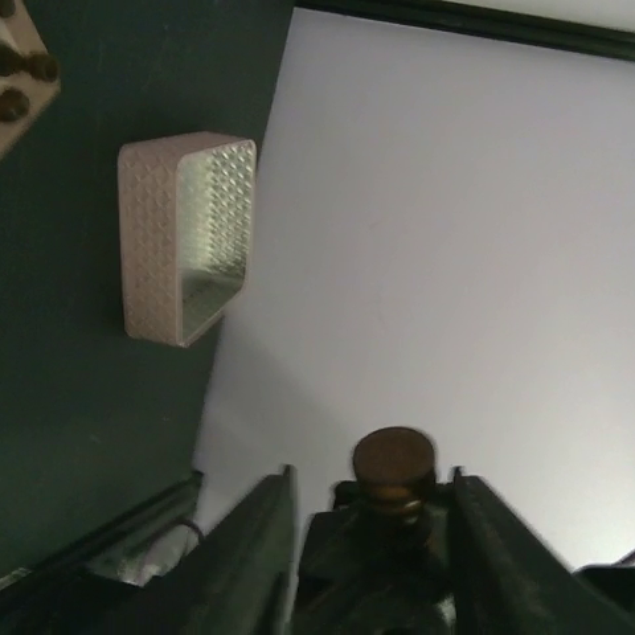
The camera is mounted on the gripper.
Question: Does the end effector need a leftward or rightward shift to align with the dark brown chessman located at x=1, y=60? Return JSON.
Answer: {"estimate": "left"}

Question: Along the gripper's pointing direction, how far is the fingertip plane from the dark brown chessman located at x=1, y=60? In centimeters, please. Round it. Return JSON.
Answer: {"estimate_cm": 20}

